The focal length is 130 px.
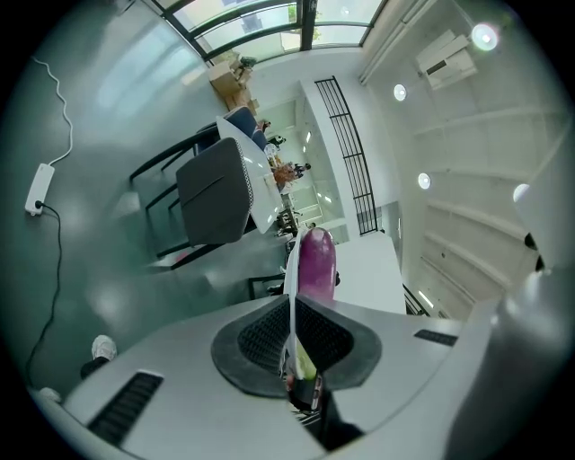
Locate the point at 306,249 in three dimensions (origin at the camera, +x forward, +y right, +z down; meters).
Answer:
(0.145, 0.019, 0.022)

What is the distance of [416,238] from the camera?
4.902 metres

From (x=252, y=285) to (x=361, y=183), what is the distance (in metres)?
4.865

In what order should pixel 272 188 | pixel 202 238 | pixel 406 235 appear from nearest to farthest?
pixel 202 238 → pixel 272 188 → pixel 406 235

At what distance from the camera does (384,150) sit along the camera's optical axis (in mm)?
3990

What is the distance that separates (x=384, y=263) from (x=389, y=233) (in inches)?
123.65

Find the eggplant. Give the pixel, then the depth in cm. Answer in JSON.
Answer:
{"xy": [317, 264], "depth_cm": 14.1}

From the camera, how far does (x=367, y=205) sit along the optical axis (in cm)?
479.8

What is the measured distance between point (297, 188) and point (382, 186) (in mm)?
4288

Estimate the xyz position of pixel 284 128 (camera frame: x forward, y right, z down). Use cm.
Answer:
(642.3, -28.7, -546.6)

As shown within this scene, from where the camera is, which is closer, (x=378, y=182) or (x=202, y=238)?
(x=202, y=238)

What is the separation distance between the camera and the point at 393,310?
2089mm

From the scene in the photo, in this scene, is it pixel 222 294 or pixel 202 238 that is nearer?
pixel 202 238

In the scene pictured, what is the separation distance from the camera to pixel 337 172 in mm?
4365

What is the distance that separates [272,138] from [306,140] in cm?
197.2

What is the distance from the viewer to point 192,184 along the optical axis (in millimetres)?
492

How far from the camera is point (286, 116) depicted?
17.753 feet

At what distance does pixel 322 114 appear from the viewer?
12.183 ft

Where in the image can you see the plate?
[290,278]
